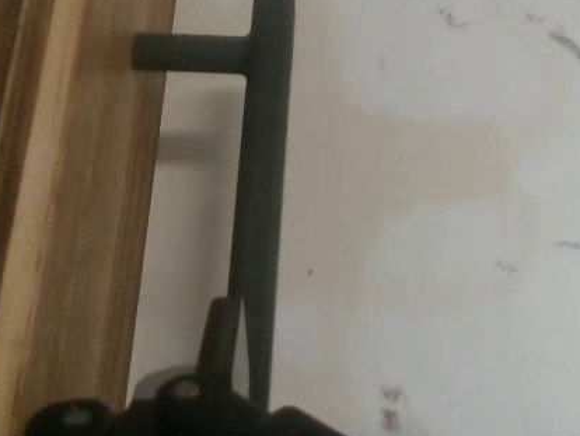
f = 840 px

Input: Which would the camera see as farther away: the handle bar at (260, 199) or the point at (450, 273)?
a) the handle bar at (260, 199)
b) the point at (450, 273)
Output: b) the point at (450, 273)
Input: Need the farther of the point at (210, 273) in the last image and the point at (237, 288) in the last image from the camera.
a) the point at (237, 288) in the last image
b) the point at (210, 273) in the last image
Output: b) the point at (210, 273) in the last image
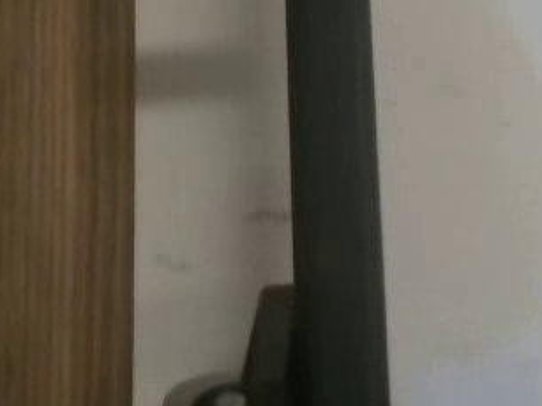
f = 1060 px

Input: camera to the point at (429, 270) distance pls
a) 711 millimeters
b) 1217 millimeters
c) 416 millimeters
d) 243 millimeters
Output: d) 243 millimeters
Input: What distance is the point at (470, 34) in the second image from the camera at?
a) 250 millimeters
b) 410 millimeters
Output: a) 250 millimeters
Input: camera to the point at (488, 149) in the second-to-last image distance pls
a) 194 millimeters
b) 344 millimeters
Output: b) 344 millimeters
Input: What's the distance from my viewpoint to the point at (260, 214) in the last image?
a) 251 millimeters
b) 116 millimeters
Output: a) 251 millimeters
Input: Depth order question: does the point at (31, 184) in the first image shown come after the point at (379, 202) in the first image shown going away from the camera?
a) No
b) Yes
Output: a) No
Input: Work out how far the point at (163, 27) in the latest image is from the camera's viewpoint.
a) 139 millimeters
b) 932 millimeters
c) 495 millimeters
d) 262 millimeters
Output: d) 262 millimeters
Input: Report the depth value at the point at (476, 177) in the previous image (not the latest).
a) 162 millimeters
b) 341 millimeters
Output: b) 341 millimeters
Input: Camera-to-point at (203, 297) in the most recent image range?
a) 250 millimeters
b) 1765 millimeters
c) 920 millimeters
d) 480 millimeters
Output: a) 250 millimeters
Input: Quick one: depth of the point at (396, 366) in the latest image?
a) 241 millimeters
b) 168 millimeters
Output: a) 241 millimeters
